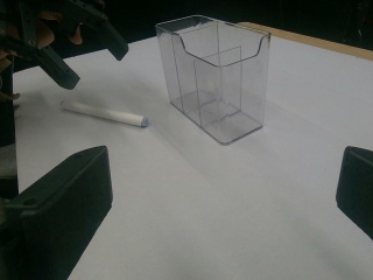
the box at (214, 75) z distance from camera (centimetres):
22
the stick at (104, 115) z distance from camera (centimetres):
33
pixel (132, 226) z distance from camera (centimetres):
20
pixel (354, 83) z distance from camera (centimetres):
34
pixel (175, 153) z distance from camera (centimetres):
26
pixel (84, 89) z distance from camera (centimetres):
41
